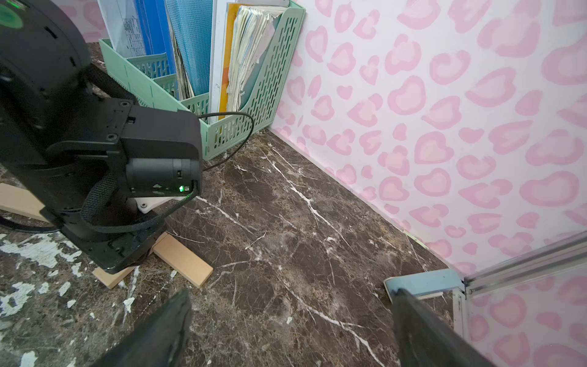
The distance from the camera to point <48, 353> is 22 centimeters.
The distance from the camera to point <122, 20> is 42 centimeters.
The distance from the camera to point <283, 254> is 39 centimeters.
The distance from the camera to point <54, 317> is 24 centimeters.
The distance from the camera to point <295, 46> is 49 centimeters.
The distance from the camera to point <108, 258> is 20 centimeters.
